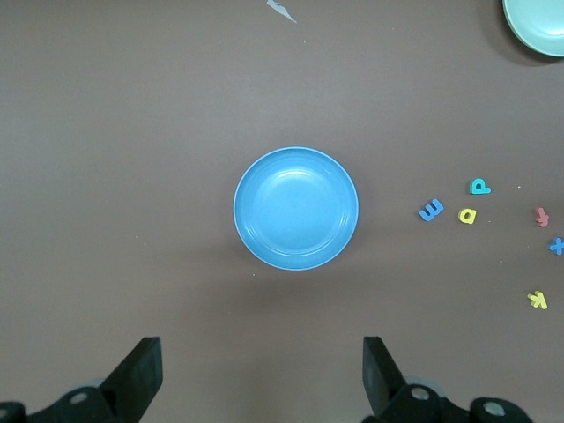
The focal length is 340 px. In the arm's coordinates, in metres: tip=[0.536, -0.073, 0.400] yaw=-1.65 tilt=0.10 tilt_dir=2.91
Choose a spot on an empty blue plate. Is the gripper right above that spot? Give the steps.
Empty blue plate: pixel (297, 208)
Where the gripper would land: (281, 209)
Gap right in the image ≈ 0.025 m
Gap up in the image ≈ 0.000 m
Image right, in the arm's axes = (cos(yaw), sin(yaw)) = (cos(-1.65), sin(-1.65)) = (-0.079, -0.997)
Image up, in the arm's axes = (-sin(yaw), cos(yaw)) = (0.997, -0.079)
Move = gap right × image right + gap up × image up = 0.025 × (-0.079, -0.997) + 0.000 × (0.997, -0.079) = (-0.002, -0.025) m
Target = tip + move = (0.536, -0.073) + (-0.002, -0.025) = (0.534, -0.098) m
Length of the move = √((-0.002)² + (-0.025)²) = 0.025 m
Lined up (within 0.02 m)? 0.025 ≥ 0.02, so no
